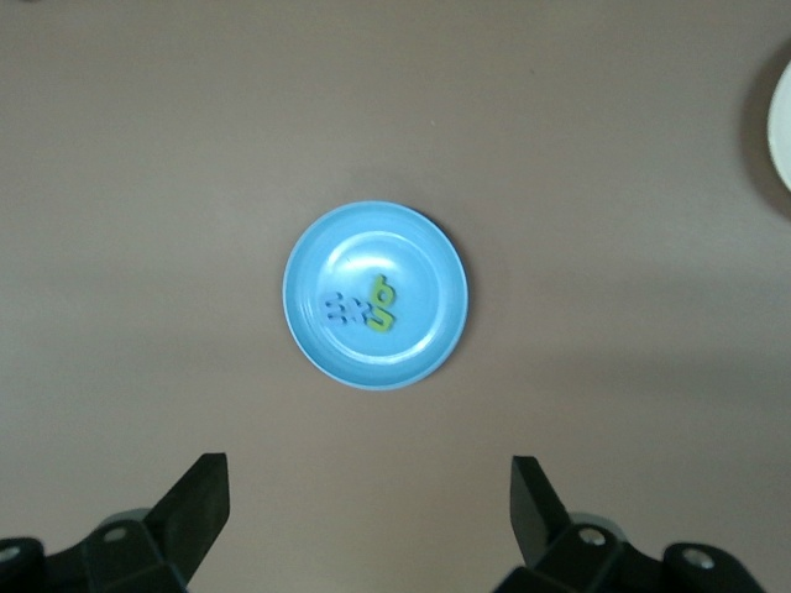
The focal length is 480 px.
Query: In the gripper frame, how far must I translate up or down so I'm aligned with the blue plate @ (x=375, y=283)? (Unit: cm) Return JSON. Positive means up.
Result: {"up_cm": 5.0}
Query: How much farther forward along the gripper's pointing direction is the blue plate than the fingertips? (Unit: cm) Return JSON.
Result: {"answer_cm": 36.2}
